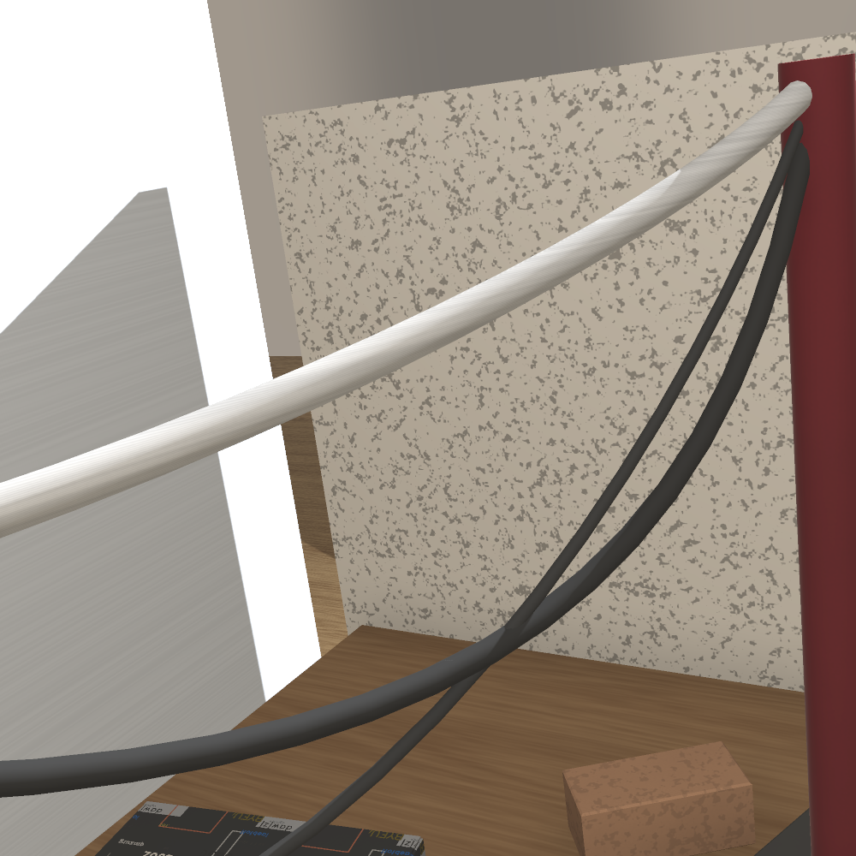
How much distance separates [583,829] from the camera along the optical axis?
1.432 feet

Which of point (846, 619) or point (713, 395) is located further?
point (846, 619)

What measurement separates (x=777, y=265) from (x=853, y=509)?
8.1 cm

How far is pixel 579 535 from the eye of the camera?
0.270 metres

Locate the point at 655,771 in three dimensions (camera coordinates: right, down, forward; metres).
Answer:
(0.092, 0.139, 0.455)

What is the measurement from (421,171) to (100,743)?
0.337 metres

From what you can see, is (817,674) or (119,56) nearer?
(817,674)

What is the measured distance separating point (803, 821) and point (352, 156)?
1.247 feet

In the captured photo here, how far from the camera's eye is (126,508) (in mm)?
590

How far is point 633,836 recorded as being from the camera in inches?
17.32

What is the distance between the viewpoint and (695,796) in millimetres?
438

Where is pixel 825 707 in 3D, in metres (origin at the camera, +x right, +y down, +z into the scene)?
(0.126, 0.088, 0.355)

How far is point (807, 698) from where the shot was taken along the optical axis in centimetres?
36.1

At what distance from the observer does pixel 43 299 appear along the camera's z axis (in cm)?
54.0

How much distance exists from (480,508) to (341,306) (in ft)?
0.443

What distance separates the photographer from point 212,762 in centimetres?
20.8

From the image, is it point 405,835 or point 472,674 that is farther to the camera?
point 405,835
